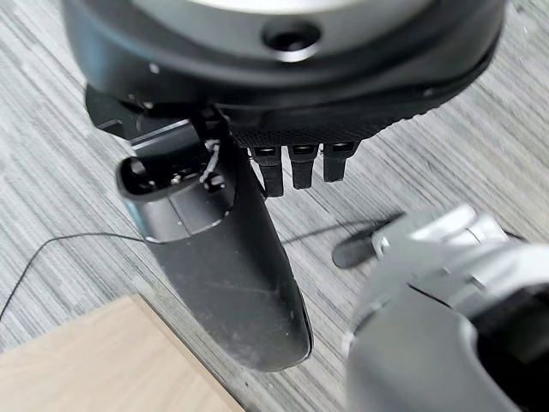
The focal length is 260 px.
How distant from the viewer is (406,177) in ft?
1.778

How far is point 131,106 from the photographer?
0.206ft

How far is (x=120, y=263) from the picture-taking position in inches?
25.97

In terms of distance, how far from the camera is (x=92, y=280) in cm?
67.6

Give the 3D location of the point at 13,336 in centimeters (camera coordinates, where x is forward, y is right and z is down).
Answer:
(72.2, -74.0, 34.4)

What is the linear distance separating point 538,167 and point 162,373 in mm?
838

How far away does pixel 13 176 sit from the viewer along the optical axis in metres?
0.698

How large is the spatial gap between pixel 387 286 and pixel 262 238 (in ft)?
0.641

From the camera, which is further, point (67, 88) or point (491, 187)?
point (67, 88)

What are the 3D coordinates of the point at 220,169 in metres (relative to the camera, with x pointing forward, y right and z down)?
(0.070, -0.014, -0.012)

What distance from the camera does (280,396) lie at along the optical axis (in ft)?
2.008

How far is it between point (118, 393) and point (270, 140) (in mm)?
534

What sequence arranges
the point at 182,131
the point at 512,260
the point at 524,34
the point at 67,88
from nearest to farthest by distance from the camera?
the point at 182,131 → the point at 512,260 → the point at 524,34 → the point at 67,88

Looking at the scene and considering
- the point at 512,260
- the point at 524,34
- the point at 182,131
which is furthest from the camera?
the point at 524,34

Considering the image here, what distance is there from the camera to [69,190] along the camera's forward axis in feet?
2.211

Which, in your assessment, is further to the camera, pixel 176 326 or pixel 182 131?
pixel 176 326

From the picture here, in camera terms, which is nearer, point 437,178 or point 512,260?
point 512,260

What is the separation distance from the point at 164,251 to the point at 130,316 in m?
0.605

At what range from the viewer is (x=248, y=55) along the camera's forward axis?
1.91 inches

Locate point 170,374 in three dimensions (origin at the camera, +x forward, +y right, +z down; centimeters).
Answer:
(52.1, -20.8, 32.1)

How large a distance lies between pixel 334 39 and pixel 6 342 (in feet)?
3.632

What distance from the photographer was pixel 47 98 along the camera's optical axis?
2.175ft

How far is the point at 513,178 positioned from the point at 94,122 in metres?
0.683
